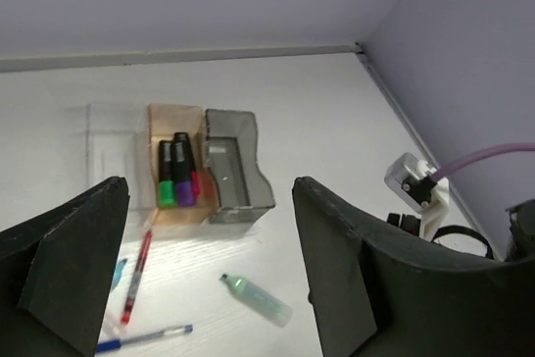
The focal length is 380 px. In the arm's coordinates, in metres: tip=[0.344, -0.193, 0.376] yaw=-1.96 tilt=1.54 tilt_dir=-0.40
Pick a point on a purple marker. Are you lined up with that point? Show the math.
Purple marker: at (180, 170)
Where the gripper would land if lowered vertically: (117, 343)
Error right in the picture: about 0.051 m
Error up in the picture: about 0.218 m
Picture right, in the arm's axes = (cos(yaw), sin(yaw)) = (cos(-1.96), sin(-1.96)) = (-0.379, -0.925)
Picture up, in the arm's axes = (-sin(yaw), cos(yaw)) = (0.925, -0.379)
Move = error right * picture right + error up * picture up = 0.051 * (-0.379, -0.925) + 0.218 * (0.925, -0.379) = (0.182, -0.130) m
Goal = tip + move = (0.344, -0.193) + (0.182, -0.130) = (0.526, -0.323) m
Distance to move = sqrt(0.182^2 + (-0.130)^2) = 0.224 m
Lined up (within 0.02 m)? 0.224 >= 0.02, so no
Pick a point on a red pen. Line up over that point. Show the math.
Red pen: at (130, 297)
Where the gripper would land if lowered vertically: (117, 343)
Error right in the picture: about 0.008 m
Error up in the picture: about 0.049 m
Picture right, in the arm's axes = (cos(yaw), sin(yaw)) = (cos(-1.96), sin(-1.96)) = (-0.379, -0.925)
Picture up, in the arm's axes = (-sin(yaw), cos(yaw)) = (0.925, -0.379)
Move = error right * picture right + error up * picture up = 0.008 * (-0.379, -0.925) + 0.049 * (0.925, -0.379) = (0.042, -0.026) m
Goal = tip + move = (0.344, -0.193) + (0.042, -0.026) = (0.386, -0.219) m
Distance to move = sqrt(0.042^2 + (-0.026)^2) = 0.049 m
Lined up before the move (within 0.02 m)? 0.049 >= 0.02, so no
